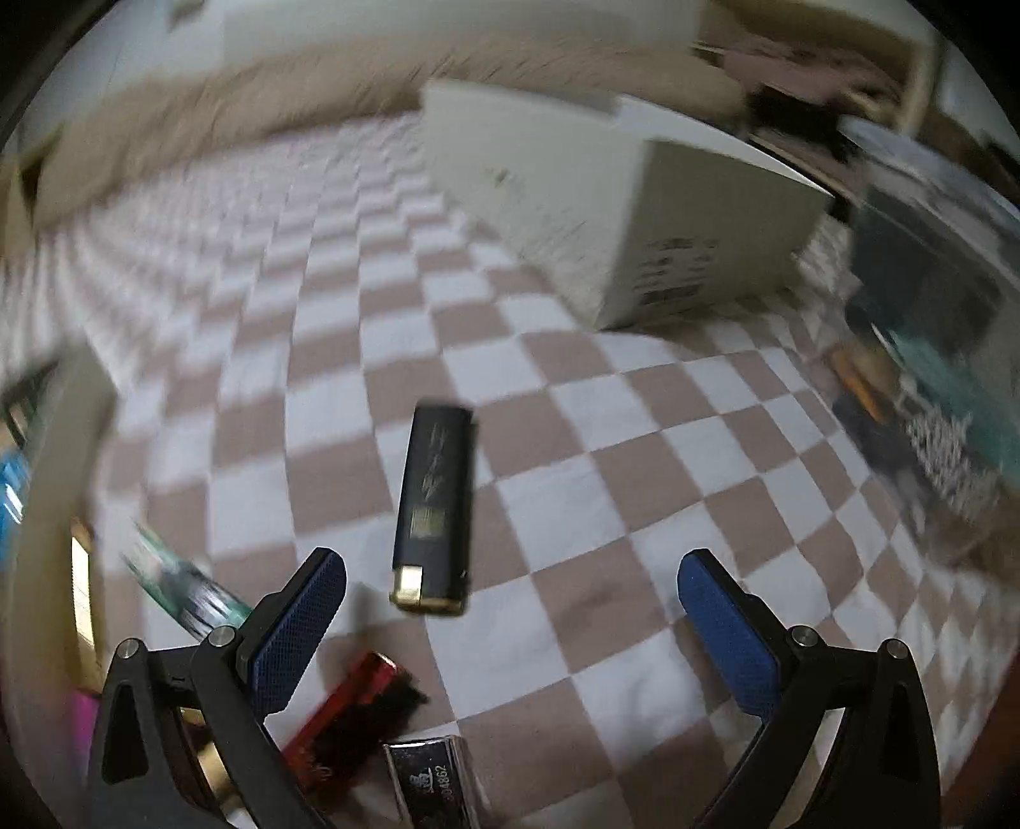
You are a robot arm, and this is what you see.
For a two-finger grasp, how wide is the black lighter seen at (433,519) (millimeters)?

25 millimeters

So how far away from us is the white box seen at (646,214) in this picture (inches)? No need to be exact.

6 inches

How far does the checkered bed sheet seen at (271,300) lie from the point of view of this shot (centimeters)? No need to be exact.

20 centimeters

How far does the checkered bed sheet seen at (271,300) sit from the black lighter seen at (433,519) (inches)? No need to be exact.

7 inches

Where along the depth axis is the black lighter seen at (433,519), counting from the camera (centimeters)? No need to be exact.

13 centimeters

